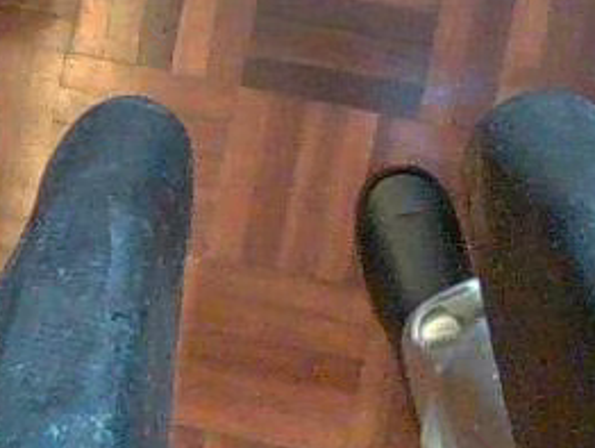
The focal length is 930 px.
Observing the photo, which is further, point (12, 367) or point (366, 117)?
point (366, 117)

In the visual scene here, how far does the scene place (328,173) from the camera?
679 mm

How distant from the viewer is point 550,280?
78mm

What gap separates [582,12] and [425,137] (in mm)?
145

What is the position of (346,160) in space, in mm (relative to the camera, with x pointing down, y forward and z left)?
(-47, 675, -36)

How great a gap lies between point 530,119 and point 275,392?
2.058 feet

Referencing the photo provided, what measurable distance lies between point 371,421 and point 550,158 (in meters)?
0.637

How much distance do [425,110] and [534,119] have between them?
58.2cm

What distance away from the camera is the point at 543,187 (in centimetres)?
8.4

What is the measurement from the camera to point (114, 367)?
0.203 feet

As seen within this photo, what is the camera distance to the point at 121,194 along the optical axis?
7.5cm

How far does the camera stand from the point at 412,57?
66.0 centimetres

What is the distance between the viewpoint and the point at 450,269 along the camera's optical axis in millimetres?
636

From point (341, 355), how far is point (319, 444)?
0.232 ft

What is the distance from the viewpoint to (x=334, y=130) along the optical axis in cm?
67.1

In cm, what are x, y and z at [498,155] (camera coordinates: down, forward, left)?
(-0.7, 9.6, -2.1)

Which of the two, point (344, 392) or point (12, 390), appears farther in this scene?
point (344, 392)

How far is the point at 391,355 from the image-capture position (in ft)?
2.281

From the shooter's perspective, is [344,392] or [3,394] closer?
[3,394]

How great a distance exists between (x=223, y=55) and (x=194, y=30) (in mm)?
29

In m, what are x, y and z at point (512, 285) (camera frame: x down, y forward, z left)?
(0.006, 0.092, -0.021)
